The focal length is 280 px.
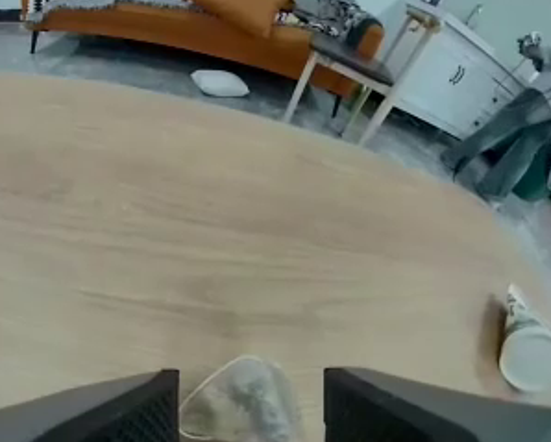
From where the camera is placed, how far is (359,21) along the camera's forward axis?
118.7cm

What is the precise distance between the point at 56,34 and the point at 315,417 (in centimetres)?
209.0

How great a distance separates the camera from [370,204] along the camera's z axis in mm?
263

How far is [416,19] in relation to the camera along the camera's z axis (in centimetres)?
93.1

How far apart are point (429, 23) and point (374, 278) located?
977mm

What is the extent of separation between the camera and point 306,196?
9.18 inches

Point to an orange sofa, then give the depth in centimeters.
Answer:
(148,30), 102.1 centimeters

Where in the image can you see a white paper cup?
(526, 346)

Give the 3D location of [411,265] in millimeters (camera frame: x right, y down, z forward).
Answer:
(117, 37, 227)

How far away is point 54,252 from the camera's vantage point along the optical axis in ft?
0.42

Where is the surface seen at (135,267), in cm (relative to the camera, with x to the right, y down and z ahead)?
(-7.7, 2.5, 14.1)

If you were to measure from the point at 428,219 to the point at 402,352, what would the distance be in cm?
17.1

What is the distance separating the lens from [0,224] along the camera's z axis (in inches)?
4.77

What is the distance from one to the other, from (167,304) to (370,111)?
2.00 metres

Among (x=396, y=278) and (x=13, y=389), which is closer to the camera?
(x=13, y=389)

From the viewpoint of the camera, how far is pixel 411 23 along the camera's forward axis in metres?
0.98

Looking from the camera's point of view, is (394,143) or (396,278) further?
(394,143)

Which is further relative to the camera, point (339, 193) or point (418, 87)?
point (418, 87)

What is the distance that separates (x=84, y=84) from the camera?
23.3 cm
